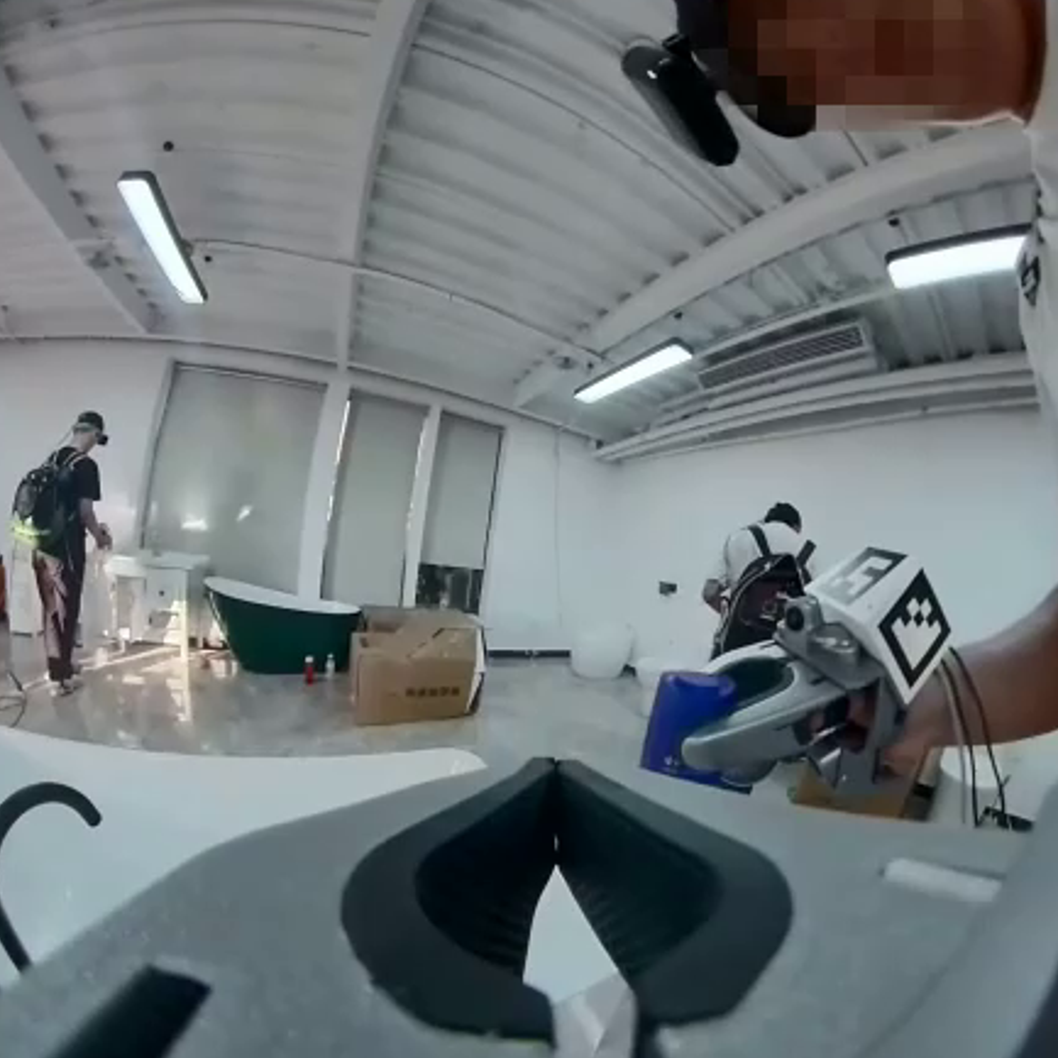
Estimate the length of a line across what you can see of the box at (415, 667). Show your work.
True span: about 84.1 cm
Edges: (353, 667), (485, 667)
Span in the image = 485 - 353 = 132 px
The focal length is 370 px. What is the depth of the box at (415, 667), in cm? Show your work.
Depth = focal length * true span / span in the image = 370 * 84.1 / 132 = 235.7 cm
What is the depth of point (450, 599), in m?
3.974
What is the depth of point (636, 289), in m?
1.958
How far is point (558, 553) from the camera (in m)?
4.483
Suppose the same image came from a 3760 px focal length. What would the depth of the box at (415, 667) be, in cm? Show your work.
Depth = focal length * true span / span in the image = 3760 * 84.1 / 132 = 2395.6 cm
